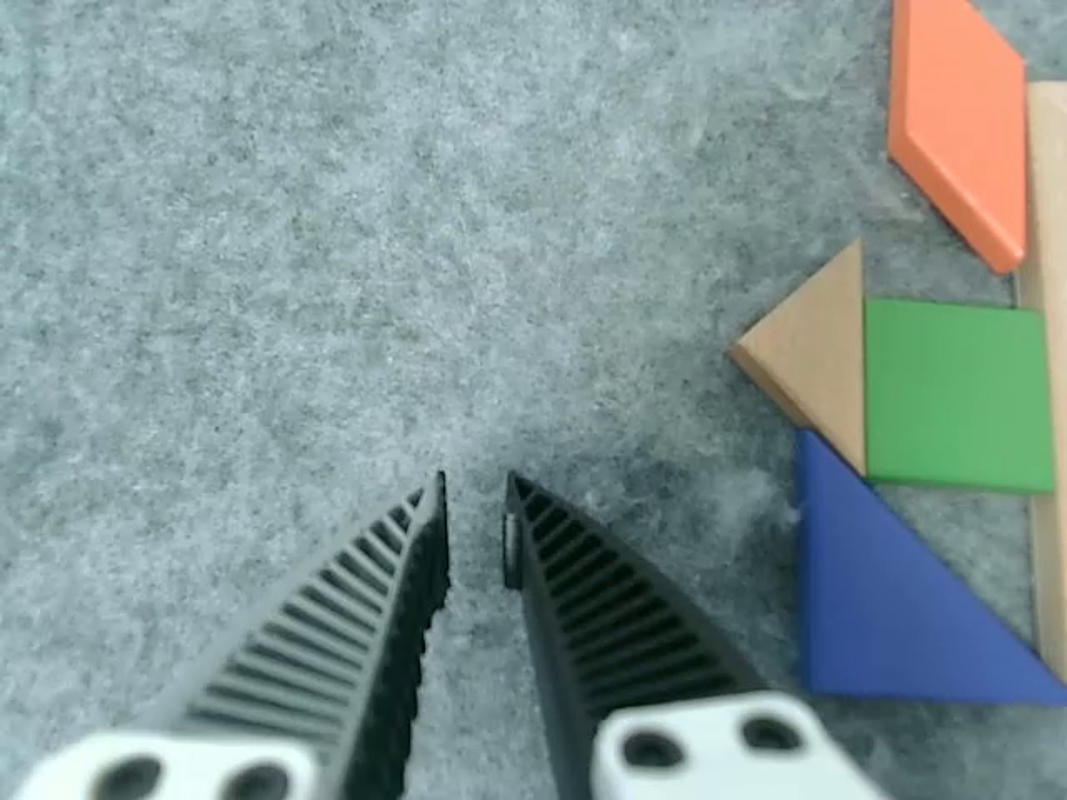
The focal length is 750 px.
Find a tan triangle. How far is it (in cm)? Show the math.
Pixel: (819, 349)
Edges: (732, 358), (862, 357)
Span in the image = √((862 - 732)² + (358 - 357)²) = 130 px
Real span ≈ 2.4 cm
Distance = focal length · real span / span in the image = 750 · 2.4 / 130 = 13.8 cm
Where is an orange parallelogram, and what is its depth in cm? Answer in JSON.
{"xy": [957, 117], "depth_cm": 15.6}
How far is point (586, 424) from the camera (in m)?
0.154
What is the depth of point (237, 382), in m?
0.158
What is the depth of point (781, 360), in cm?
14.5
